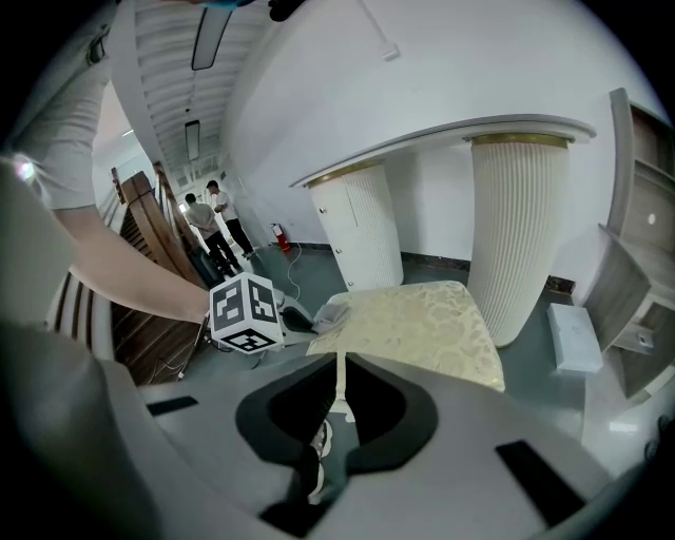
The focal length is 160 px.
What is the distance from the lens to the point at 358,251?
793mm

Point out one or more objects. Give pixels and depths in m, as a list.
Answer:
- cream-and-gold floral cushioned seat (422, 326): 0.258 m

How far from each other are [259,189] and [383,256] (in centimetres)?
239.4

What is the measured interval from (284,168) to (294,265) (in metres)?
1.154

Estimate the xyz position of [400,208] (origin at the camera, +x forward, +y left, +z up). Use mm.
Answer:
(976, -396, 420)

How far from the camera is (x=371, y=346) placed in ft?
0.852

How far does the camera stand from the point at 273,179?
5.995 ft

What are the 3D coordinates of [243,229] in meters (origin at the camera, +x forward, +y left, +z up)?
(3.671, 2.503, 1.096)

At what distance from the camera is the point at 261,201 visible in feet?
7.948

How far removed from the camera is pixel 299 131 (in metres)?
1.133

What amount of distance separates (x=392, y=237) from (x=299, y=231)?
162.0cm

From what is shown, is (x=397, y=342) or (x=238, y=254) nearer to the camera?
(x=397, y=342)

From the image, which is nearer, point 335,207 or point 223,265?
point 335,207

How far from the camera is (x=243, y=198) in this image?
2.872m

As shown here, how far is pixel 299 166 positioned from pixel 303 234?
2.985 feet

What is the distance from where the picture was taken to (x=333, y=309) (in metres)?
0.337

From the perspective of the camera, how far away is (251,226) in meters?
3.363

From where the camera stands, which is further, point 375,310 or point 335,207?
point 335,207
